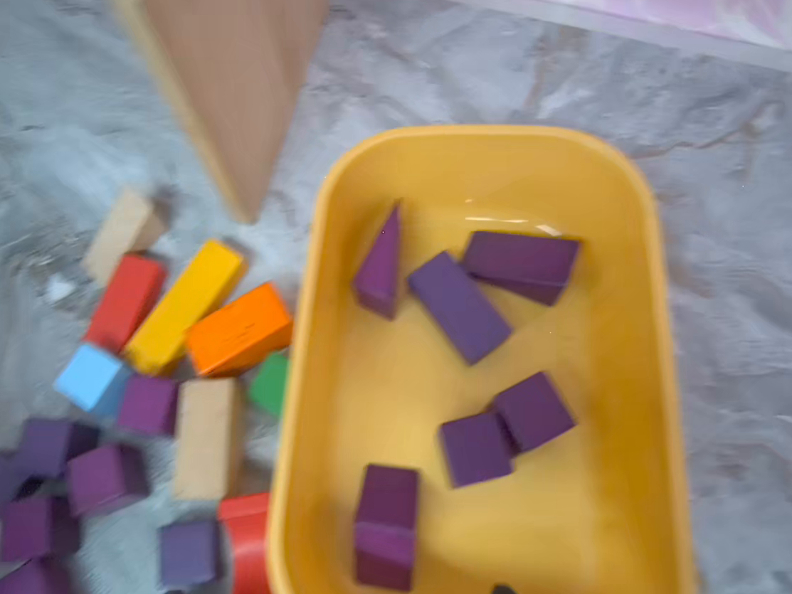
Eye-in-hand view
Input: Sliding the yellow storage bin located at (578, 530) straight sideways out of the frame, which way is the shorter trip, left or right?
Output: Right
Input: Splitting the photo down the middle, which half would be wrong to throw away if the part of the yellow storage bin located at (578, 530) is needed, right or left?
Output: Right
